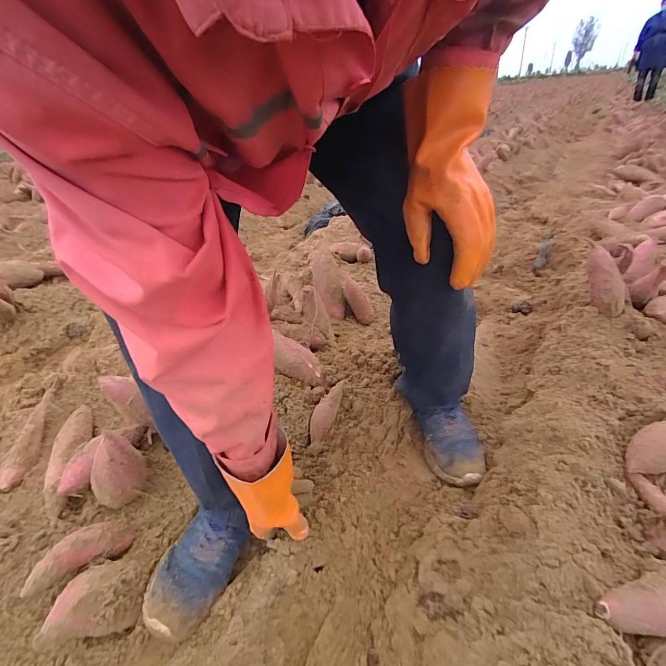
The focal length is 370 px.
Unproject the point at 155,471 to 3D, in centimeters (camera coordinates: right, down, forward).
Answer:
(-32.3, 25.1, 67.4)

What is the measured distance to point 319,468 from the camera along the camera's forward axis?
657mm

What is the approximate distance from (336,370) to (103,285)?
621 mm

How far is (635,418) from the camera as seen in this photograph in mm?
587

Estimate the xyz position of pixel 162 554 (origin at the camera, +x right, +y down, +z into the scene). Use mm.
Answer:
(-258, 334, 561)

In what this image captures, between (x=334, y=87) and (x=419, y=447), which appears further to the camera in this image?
(x=419, y=447)

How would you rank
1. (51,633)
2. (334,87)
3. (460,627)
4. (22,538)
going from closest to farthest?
(334,87) → (460,627) → (51,633) → (22,538)

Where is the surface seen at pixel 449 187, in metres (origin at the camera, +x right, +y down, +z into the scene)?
(0.127, -0.158, 0.402)

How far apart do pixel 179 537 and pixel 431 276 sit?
0.552 metres

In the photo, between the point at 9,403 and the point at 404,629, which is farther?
the point at 9,403

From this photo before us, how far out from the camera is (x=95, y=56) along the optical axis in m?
0.154

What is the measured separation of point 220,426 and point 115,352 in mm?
674

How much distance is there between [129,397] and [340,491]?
40.7 cm

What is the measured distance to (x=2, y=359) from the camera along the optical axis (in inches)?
40.66

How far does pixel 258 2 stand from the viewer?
152 millimetres

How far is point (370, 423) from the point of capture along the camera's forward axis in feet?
2.269

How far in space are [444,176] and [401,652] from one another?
0.526 metres

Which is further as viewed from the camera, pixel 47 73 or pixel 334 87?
pixel 334 87

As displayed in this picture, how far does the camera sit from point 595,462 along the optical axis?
52.5cm

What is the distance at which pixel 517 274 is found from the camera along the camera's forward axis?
4.073 ft

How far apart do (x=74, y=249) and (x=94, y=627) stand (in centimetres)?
49.3

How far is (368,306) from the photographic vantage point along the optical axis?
105.6cm

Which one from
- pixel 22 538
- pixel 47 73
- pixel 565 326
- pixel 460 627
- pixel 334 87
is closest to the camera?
pixel 47 73
